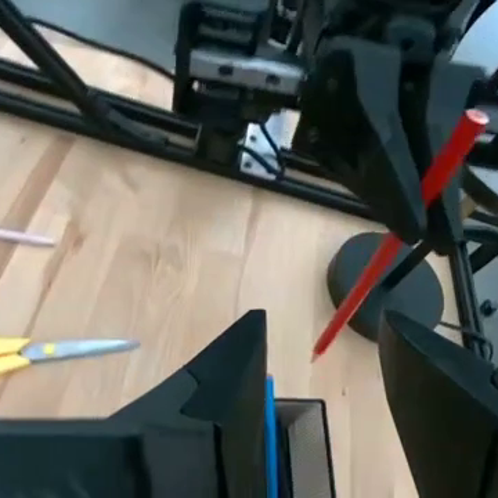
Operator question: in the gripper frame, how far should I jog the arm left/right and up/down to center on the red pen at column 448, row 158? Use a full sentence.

The alignment correction needed for the red pen at column 448, row 158 in the tool frame is 4.6 centimeters to the right and 3.3 centimeters up.

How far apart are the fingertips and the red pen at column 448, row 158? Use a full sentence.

The gap from the gripper tips to the red pen at column 448, row 158 is around 7.7 centimeters.

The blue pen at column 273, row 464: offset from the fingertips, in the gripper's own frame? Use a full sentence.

Measured from the fingertips in the tool frame, the blue pen at column 273, row 464 lies 1.4 centimeters to the left, 21.9 centimeters down and 16.8 centimeters forward.

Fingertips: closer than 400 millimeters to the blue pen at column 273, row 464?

Yep.

